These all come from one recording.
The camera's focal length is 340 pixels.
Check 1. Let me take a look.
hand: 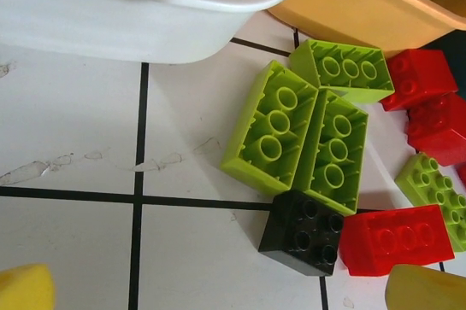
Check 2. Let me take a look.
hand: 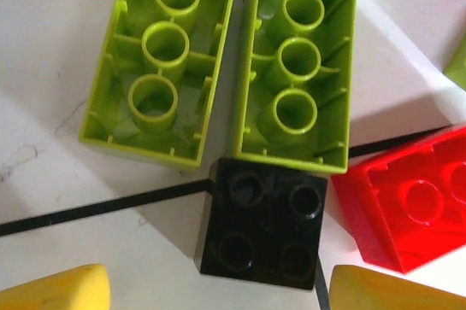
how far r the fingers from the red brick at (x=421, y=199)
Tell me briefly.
roughly 0.063 m

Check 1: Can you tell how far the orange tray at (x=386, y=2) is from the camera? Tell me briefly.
Maybe 0.181 m.

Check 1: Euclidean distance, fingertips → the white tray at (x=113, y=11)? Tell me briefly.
0.097 m away.

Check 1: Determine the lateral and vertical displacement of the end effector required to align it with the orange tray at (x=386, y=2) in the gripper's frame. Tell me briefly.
Roughly 0.091 m right and 0.067 m up.

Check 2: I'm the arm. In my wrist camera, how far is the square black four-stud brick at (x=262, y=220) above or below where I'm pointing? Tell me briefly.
You need 0.017 m up.

